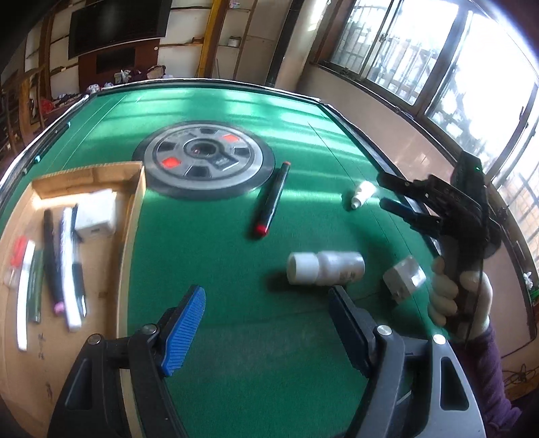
[request] in this photo, which way does the white bottle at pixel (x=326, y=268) have to slide to end up at the cardboard box at pixel (x=107, y=292): right or left?
[reply] left
[request] The gripper's maximum opening is 7 cm. Is the white bottle too wide to go between the fingers?
[reply] no
